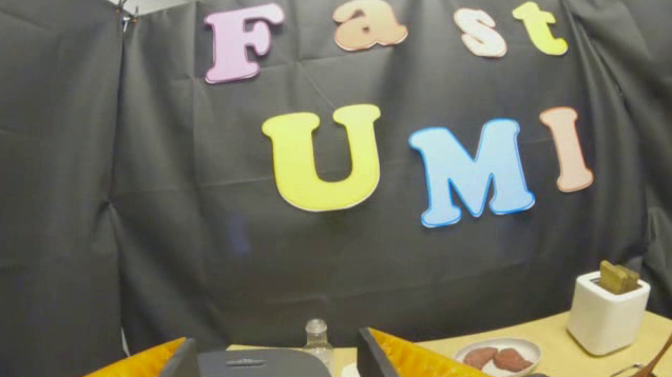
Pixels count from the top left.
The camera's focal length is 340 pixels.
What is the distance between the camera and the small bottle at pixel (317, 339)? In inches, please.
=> 24.0
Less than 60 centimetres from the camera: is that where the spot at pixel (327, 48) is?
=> No.
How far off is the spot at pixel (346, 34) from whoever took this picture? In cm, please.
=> 106.3
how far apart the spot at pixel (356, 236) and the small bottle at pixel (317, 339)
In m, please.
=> 0.402
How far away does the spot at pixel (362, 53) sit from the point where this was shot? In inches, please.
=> 41.1
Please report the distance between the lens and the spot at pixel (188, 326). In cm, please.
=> 90.5
